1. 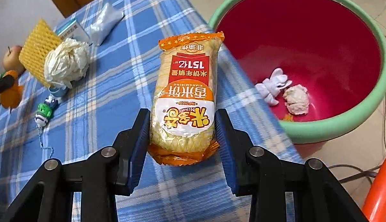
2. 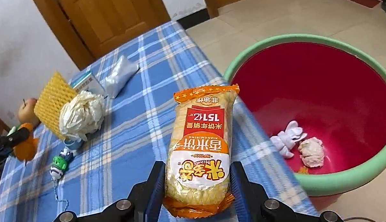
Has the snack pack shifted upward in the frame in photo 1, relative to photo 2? Yes.
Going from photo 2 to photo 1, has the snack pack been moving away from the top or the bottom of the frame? The bottom.
